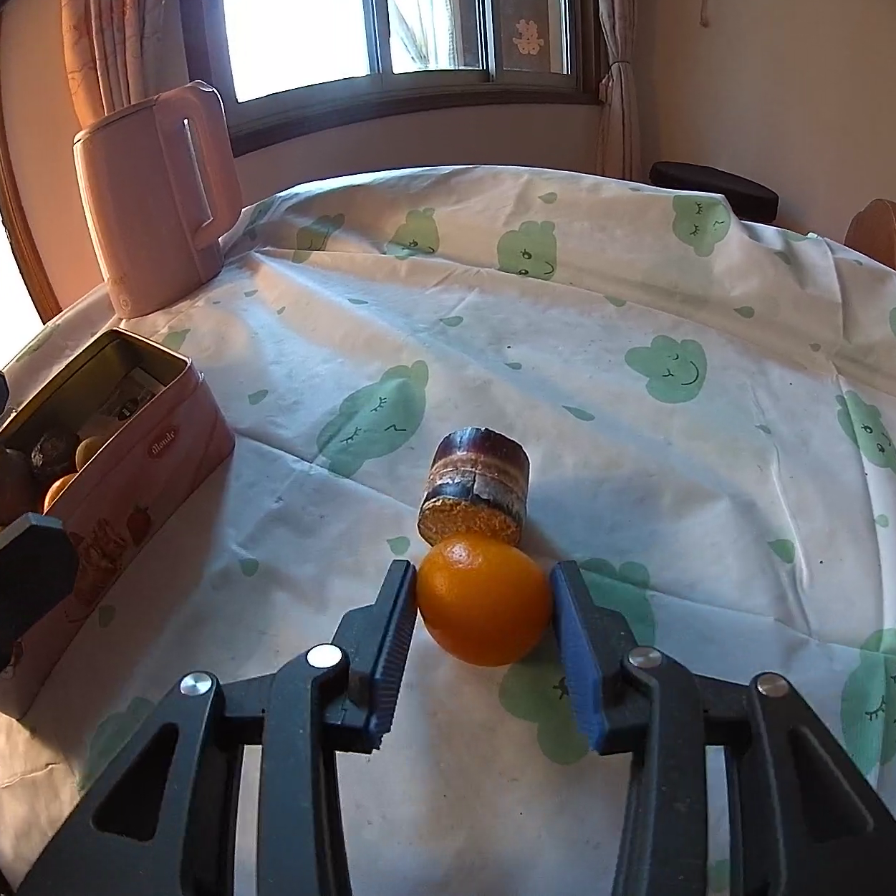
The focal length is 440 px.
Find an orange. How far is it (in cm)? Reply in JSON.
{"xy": [484, 596], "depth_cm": 10.4}
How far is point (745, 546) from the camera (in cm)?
13.6
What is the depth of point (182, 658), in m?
0.117
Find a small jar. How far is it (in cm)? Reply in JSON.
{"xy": [480, 473], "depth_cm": 12.9}
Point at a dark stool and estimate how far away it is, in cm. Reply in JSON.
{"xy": [751, 199], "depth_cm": 129.0}
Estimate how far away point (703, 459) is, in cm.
16.6
